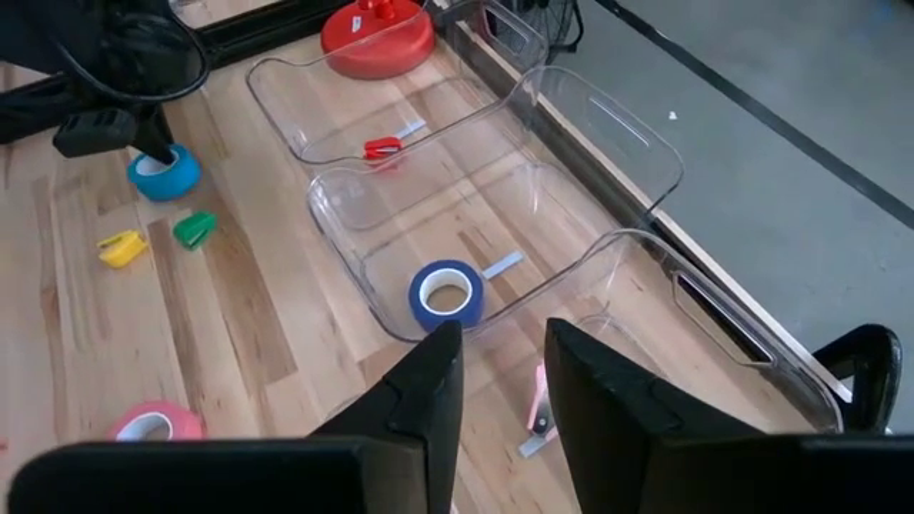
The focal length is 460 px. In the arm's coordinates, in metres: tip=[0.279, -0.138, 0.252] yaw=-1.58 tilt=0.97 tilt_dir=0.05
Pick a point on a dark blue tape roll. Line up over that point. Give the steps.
Dark blue tape roll: pixel (446, 291)
Where the gripper would land: (512, 496)
Error right in the image ≈ -0.049 m
Error up in the image ≈ 0.156 m
Image right, in the arm's axes = (cos(yaw), sin(yaw)) = (cos(-1.58), sin(-1.58)) = (-0.009, -1.000)
Image up, in the arm's axes = (-sin(yaw), cos(yaw)) = (1.000, -0.009)
Move = error right × image right + error up × image up = -0.049 × (-0.009, -1.000) + 0.156 × (1.000, -0.009) = (0.156, 0.048) m
Goal = tip + move = (0.279, -0.138) + (0.156, 0.048) = (0.435, -0.090) m
Distance to move = √(0.156² + 0.048²) = 0.163 m
Lined up before the move (within 0.02 m)? 0.163 ≥ 0.02, so no
